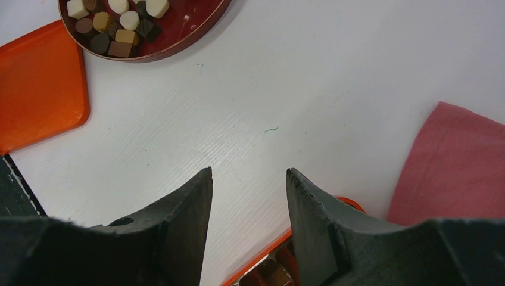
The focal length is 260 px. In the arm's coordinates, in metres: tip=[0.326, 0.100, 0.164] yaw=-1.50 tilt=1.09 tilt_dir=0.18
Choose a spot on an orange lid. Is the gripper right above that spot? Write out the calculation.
Orange lid: at (44, 103)
Spot straight below the gripper: (277, 183)
Error right in the picture ~ -0.356 m
Error up in the picture ~ 0.124 m
Picture right, in the arm's axes = (cos(yaw), sin(yaw)) = (cos(-1.50), sin(-1.50)) = (0.071, -0.997)
Picture up, in the arm's axes = (-sin(yaw), cos(yaw)) = (0.997, 0.071)
Move = error right * picture right + error up * picture up = -0.356 * (0.071, -0.997) + 0.124 * (0.997, 0.071) = (0.098, 0.364) m
Goal = tip + move = (0.326, 0.100) + (0.098, 0.364) = (0.424, 0.464) m
Distance to move = sqrt(0.098**2 + 0.364**2) = 0.377 m
Lined up (within 0.02 m)? 0.377 >= 0.02, so no
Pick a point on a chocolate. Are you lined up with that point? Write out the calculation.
Chocolate: at (100, 42)
Spot straight below the gripper: (277, 183)
Error right in the picture ~ -0.248 m
Error up in the picture ~ 0.203 m
Picture right, in the arm's axes = (cos(yaw), sin(yaw)) = (cos(-1.50), sin(-1.50)) = (0.071, -0.997)
Picture up, in the arm's axes = (-sin(yaw), cos(yaw)) = (0.997, 0.071)
Move = error right * picture right + error up * picture up = -0.248 * (0.071, -0.997) + 0.203 * (0.997, 0.071) = (0.185, 0.262) m
Goal = tip + move = (0.326, 0.100) + (0.185, 0.262) = (0.511, 0.362) m
Distance to move = sqrt(0.185**2 + 0.262**2) = 0.321 m
Lined up (within 0.02 m)? 0.321 >= 0.02, so no
